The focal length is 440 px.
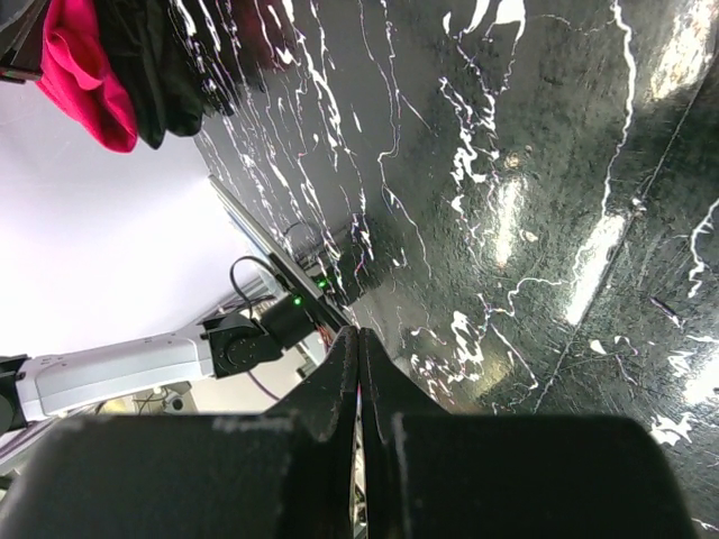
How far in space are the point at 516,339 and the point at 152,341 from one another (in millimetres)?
462

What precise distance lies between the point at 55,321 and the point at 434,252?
769mm

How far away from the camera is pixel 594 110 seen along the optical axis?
10.9 cm

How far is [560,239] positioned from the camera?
0.478 feet

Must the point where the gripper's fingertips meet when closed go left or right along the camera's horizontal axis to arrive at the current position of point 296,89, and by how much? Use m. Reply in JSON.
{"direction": "left", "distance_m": 0.037}

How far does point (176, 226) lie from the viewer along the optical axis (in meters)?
0.77

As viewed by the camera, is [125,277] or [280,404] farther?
[125,277]

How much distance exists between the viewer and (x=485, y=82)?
132mm

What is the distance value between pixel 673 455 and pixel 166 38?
47.2 centimetres

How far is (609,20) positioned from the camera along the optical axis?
0.09m

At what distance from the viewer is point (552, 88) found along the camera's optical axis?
0.377 feet

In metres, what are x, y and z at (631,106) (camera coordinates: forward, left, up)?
(0.101, -0.062, 0.039)

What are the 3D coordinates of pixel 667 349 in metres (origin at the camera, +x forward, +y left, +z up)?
(0.135, -0.094, -0.023)

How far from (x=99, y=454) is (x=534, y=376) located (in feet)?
0.70

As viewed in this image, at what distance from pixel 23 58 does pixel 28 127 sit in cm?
24.3

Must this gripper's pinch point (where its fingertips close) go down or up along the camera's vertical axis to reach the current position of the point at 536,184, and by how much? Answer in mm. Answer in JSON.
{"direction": "up", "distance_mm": 48}

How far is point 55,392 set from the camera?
1.550 feet

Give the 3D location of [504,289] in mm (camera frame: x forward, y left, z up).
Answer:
(191, -61, -6)

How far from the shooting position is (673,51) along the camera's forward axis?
3.45 inches

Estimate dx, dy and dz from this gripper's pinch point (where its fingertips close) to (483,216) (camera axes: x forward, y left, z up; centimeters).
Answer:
(2.3, -4.9, 4.2)

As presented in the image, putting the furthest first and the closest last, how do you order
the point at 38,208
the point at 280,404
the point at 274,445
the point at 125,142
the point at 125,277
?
the point at 125,277
the point at 38,208
the point at 125,142
the point at 280,404
the point at 274,445

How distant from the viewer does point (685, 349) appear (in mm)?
129

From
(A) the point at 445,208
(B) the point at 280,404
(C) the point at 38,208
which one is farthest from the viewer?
(C) the point at 38,208

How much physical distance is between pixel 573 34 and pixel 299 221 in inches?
13.26

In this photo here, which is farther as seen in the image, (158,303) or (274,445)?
(158,303)

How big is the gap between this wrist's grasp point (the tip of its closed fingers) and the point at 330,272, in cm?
28.7

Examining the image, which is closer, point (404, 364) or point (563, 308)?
point (404, 364)
